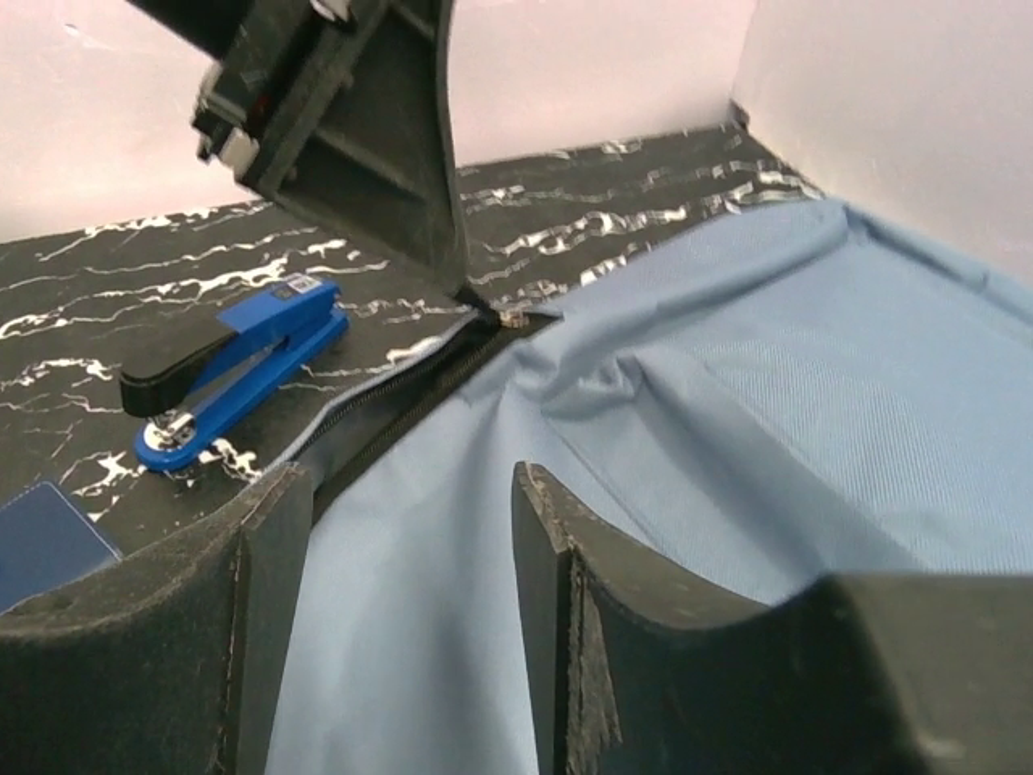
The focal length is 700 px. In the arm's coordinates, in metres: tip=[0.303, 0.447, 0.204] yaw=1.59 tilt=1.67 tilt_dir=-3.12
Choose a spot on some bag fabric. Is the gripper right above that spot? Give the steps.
Bag fabric: at (815, 404)
Spot straight below the gripper: (416, 695)
Error right in the image ~ 0.148 m
Error up in the image ~ 0.086 m
Image right, in the arm's axes = (cos(yaw), sin(yaw)) = (cos(1.59), sin(1.59)) = (-0.019, 1.000)
Image up, in the arm's axes = (-sin(yaw), cos(yaw)) = (-1.000, -0.019)
Move = error right * image right + error up * image up = 0.148 * (-0.019, 1.000) + 0.086 * (-1.000, -0.019) = (-0.089, 0.146) m
Goal = tip + move = (0.303, 0.447) + (-0.089, 0.146) = (0.214, 0.593) m
Length of the move = sqrt((-0.089)**2 + 0.146**2) = 0.171 m
Lined up (within 0.02 m)? 0.171 >= 0.02, so no
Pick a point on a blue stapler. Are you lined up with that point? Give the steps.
Blue stapler: at (239, 351)
Spot straight below the gripper: (416, 695)
Error right in the image ~ -0.100 m
Error up in the image ~ 0.198 m
Image right, in the arm's axes = (cos(yaw), sin(yaw)) = (cos(1.59), sin(1.59)) = (-0.019, 1.000)
Image up, in the arm's axes = (-sin(yaw), cos(yaw)) = (-1.000, -0.019)
Move = error right * image right + error up * image up = -0.100 * (-0.019, 1.000) + 0.198 * (-1.000, -0.019) = (-0.196, -0.104) m
Goal = tip + move = (0.303, 0.447) + (-0.196, -0.104) = (0.107, 0.343) m
Length of the move = sqrt((-0.196)**2 + (-0.104)**2) = 0.222 m
Lined up (within 0.02 m)? 0.222 >= 0.02, so no
